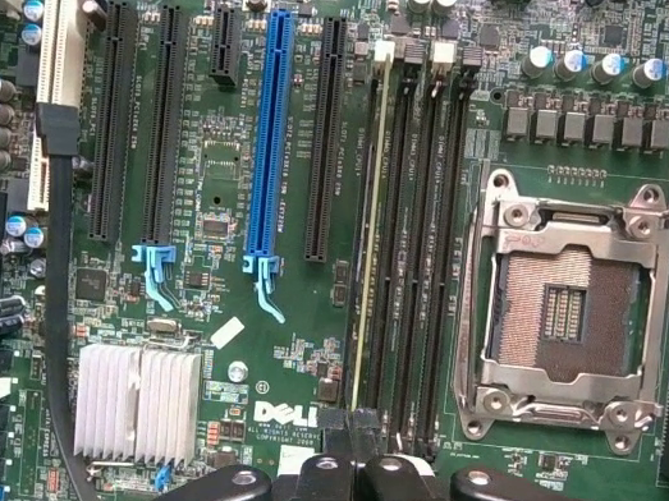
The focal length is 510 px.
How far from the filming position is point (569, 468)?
19.3cm

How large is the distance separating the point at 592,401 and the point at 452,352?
5.5cm

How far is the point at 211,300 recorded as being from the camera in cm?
19.5

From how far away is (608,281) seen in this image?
7.46 inches

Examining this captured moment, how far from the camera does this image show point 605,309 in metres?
0.19

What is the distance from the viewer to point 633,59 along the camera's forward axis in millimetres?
192

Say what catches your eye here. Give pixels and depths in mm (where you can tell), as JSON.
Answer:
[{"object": "finned heatsink", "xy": [137, 401], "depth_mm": 187}, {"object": "ram stick", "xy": [370, 229]}, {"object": "empty processor socket", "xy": [566, 311], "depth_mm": 190}]

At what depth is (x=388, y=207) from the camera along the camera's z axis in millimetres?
190

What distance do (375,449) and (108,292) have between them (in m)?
0.13

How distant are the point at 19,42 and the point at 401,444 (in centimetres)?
21.5

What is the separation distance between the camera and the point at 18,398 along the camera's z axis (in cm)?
19.6

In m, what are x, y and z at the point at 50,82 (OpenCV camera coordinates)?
(-0.104, -0.062, 0.181)

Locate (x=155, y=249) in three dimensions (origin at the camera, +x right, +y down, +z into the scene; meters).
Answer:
(-0.065, 0.000, 0.180)

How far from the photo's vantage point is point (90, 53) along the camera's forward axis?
195 millimetres
